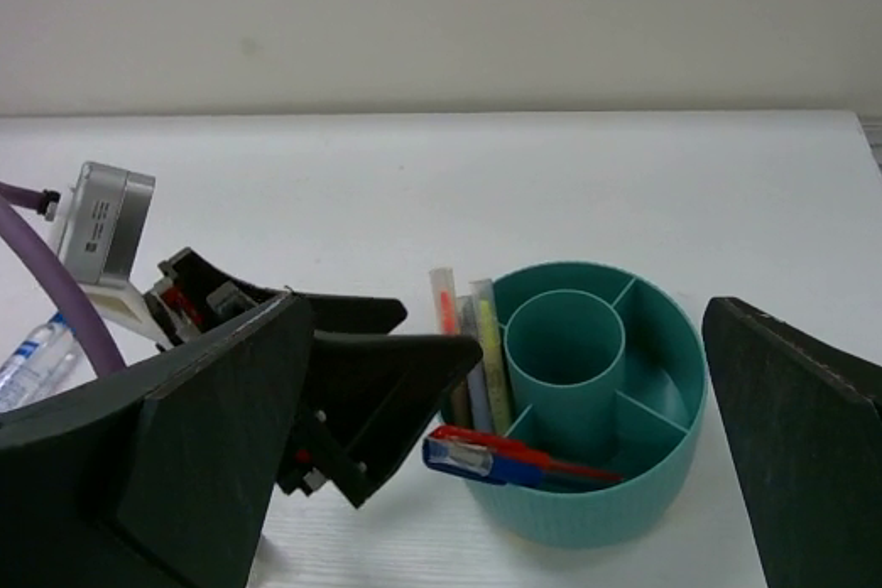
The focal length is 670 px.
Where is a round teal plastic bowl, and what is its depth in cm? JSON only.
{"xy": [612, 367], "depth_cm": 32.5}
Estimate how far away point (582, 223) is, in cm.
56.9
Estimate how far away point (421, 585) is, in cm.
37.2
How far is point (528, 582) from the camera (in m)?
0.367
